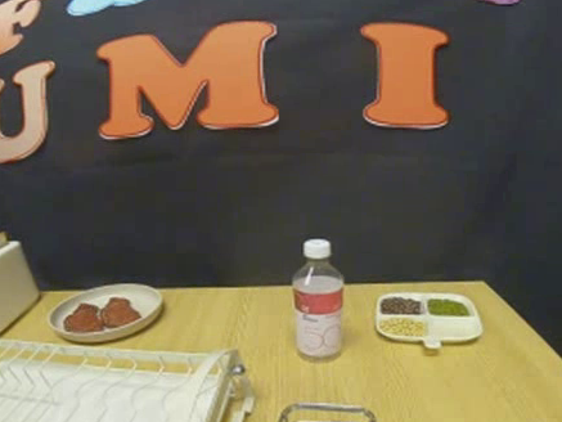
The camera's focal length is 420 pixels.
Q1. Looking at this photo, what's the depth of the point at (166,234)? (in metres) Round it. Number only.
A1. 0.79

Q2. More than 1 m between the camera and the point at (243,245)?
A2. no

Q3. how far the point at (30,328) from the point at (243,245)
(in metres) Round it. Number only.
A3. 0.43

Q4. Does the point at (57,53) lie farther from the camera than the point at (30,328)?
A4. yes

